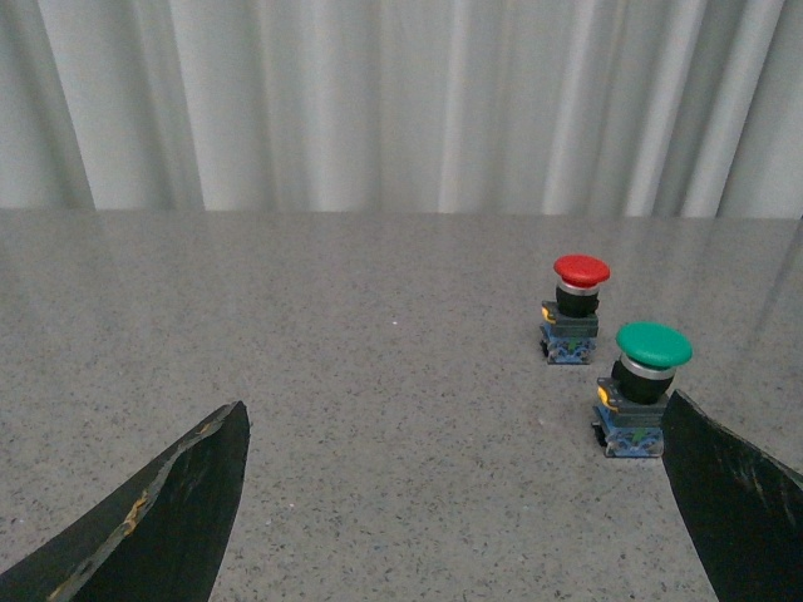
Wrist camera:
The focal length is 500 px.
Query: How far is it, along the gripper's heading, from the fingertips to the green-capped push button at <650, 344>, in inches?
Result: 5.5
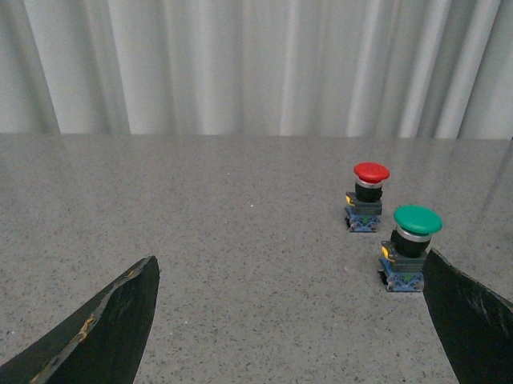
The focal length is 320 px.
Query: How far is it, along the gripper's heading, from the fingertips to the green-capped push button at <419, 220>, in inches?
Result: 5.4
